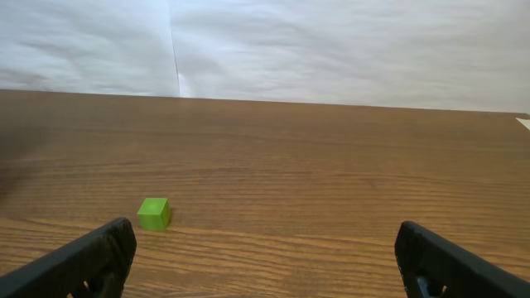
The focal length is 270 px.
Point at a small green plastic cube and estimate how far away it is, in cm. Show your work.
Position in the image: (155, 211)
Edge pixels: (154, 198), (154, 229)
Apparent size = 229 - 198 = 31 px
Real size ~ 3.5 cm
Depth = focal length * real size / apparent size = 270 * 3.5 / 31 = 30.5 cm
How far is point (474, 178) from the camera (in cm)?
40.9
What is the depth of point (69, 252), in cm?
7.2
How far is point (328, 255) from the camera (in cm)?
28.9
